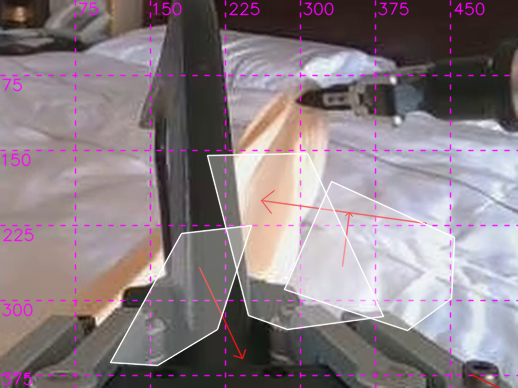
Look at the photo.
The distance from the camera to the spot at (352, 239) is 39.7 inches.
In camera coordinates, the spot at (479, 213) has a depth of 41.5 inches.
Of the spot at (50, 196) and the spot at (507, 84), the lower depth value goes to the spot at (507, 84).
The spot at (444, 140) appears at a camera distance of 49.8 inches.
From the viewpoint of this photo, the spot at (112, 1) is 107.3 inches away.
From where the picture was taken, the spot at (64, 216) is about 39.9 inches away.
